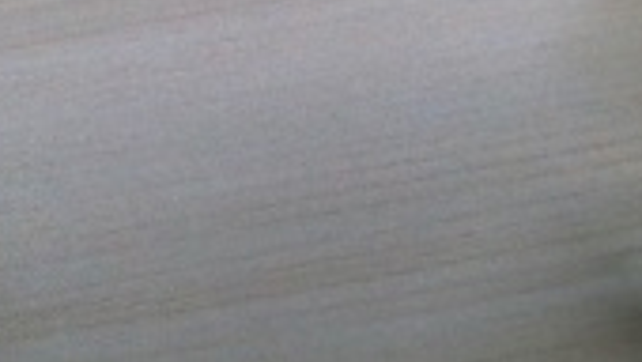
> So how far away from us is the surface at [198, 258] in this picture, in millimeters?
Roughly 96 millimeters.
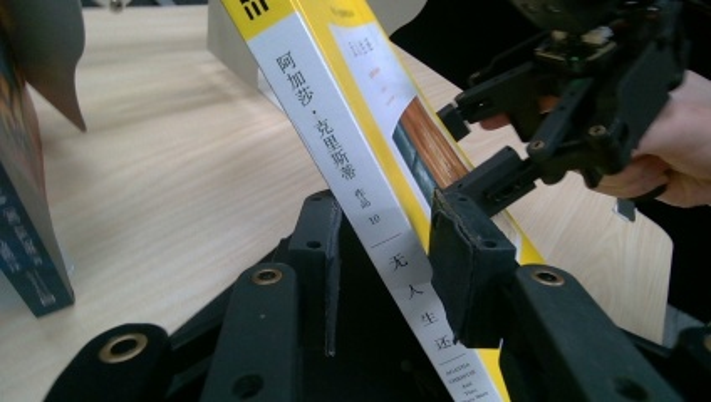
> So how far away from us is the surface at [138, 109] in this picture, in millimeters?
Roughly 293 millimeters.
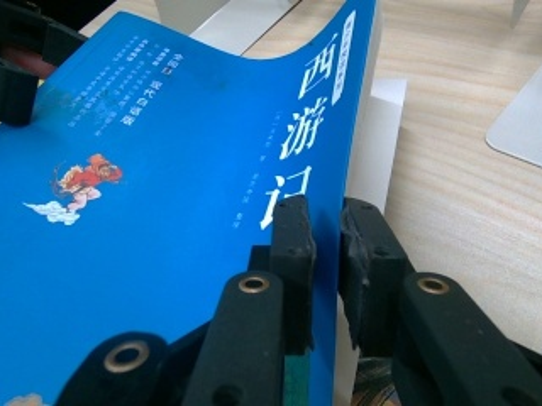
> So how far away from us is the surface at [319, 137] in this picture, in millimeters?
Roughly 123 millimeters.
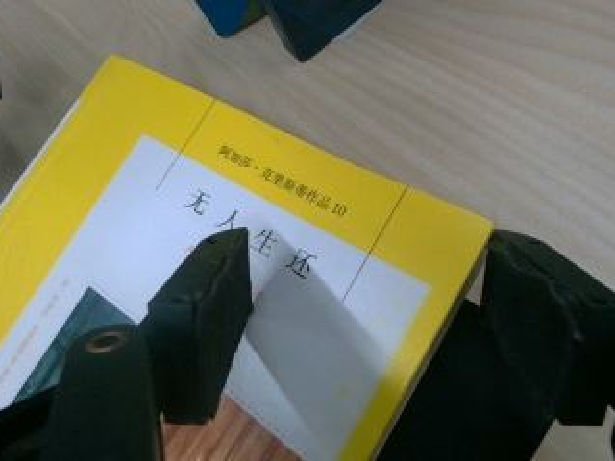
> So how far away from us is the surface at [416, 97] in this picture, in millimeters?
Roughly 170 millimeters.
